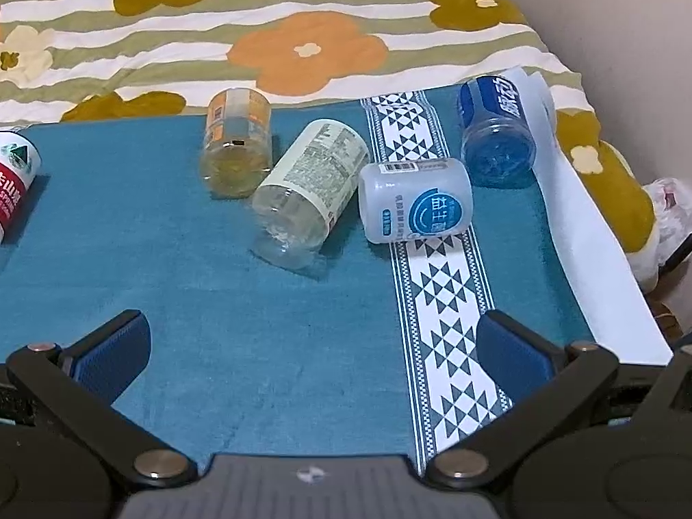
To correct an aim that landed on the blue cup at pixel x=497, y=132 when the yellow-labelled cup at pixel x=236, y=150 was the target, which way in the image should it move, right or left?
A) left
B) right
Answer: A
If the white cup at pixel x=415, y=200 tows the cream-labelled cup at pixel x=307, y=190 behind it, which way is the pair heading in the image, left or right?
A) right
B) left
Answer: A
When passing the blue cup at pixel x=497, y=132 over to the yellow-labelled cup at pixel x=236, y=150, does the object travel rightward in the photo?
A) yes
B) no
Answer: B
